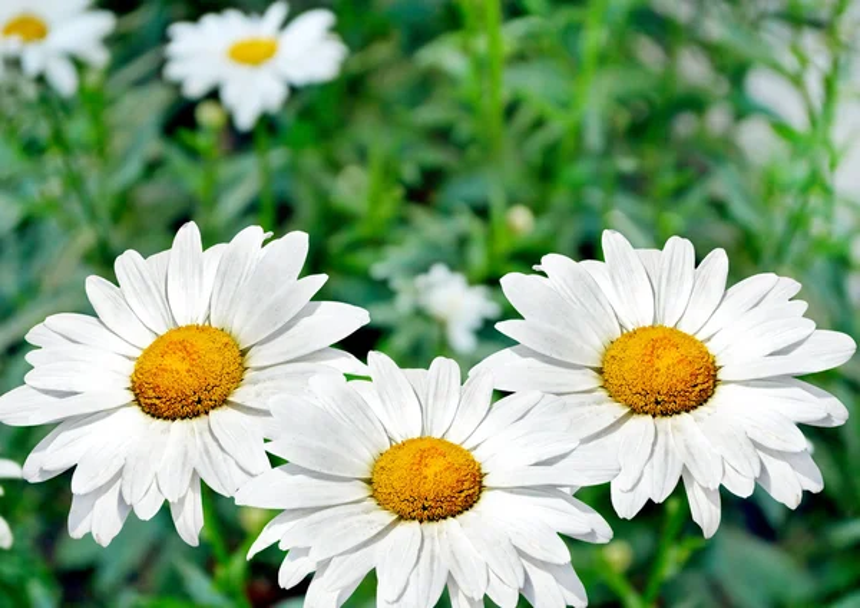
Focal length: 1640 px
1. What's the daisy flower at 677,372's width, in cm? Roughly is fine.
Around 9 cm, I'd say.
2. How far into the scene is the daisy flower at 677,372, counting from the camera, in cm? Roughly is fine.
Around 38 cm.
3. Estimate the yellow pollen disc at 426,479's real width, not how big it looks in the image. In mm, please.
Approximately 25 mm.
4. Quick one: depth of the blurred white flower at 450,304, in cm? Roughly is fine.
Its depth is about 65 cm.
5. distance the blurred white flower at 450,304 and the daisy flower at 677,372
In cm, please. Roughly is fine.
That's roughly 27 cm.
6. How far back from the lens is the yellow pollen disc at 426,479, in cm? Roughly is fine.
37 cm or so.
